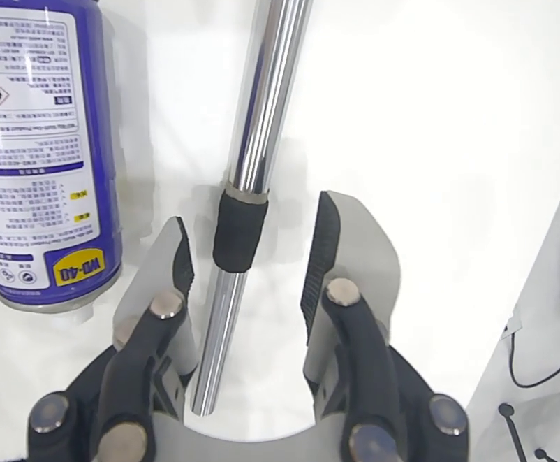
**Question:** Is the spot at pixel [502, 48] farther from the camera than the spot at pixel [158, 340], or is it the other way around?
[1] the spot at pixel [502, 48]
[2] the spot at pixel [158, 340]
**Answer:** 1

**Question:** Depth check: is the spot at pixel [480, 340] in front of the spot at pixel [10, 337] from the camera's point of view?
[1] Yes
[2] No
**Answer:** 2

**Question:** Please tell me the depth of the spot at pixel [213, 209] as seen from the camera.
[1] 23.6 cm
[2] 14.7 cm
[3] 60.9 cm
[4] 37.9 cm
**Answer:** 2

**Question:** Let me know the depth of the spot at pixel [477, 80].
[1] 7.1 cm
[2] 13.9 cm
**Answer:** 2

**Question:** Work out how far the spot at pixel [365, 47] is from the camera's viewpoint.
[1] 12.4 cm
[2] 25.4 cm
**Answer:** 1

